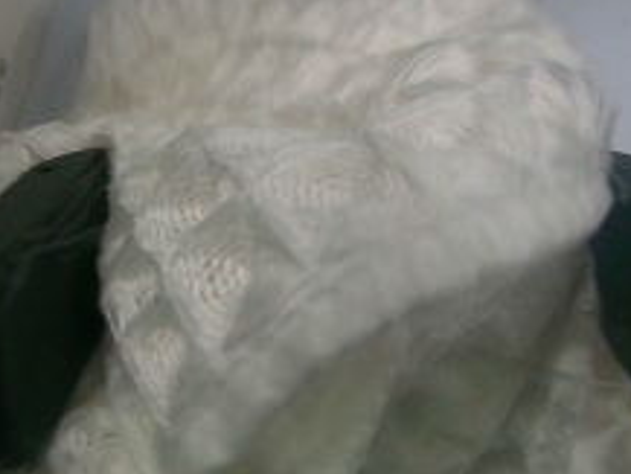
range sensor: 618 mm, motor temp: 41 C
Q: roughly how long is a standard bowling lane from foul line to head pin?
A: It's about 18.3 m (60 ft).
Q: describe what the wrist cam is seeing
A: A blurry close-up of a white textured cloth with a raised diamond-like weave, with dark green-black shapes at both sides.
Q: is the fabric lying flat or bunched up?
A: bunched up
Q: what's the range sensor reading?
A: 618 mm
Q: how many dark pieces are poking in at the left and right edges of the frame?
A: two, one per side
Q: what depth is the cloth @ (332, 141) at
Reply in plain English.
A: From where the picture was taken, the cloth @ (332, 141) is about 8.2 centimeters away.
